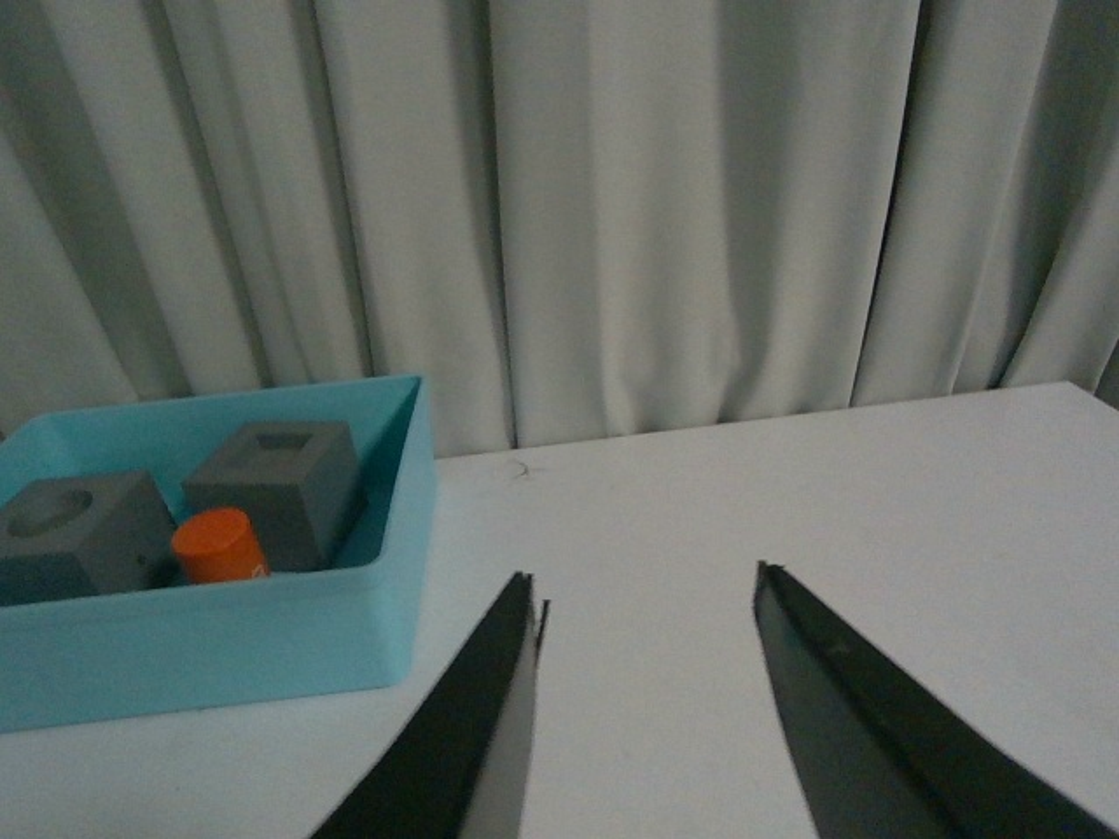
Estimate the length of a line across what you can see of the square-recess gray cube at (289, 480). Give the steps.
Actual size ≈ 11.5 cm
Edges: (231, 435), (348, 527)
Size in the image = √((348 - 231)² + (527 - 435)²) = 149 px
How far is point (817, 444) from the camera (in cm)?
63.8
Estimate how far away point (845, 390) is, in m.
0.669
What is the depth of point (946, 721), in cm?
6.8
